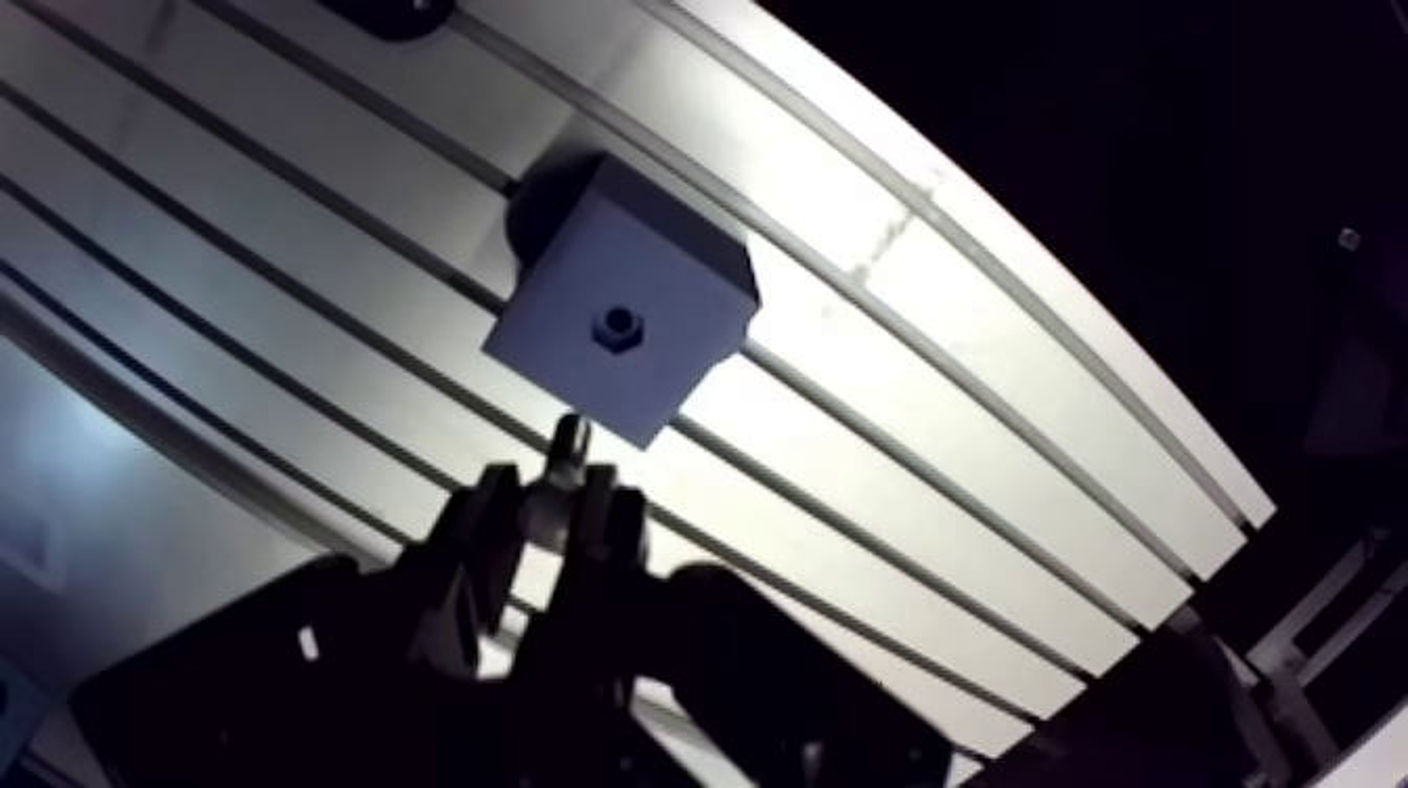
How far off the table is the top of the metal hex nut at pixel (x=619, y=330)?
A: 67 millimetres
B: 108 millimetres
A

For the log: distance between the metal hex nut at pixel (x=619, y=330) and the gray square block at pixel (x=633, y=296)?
19 millimetres

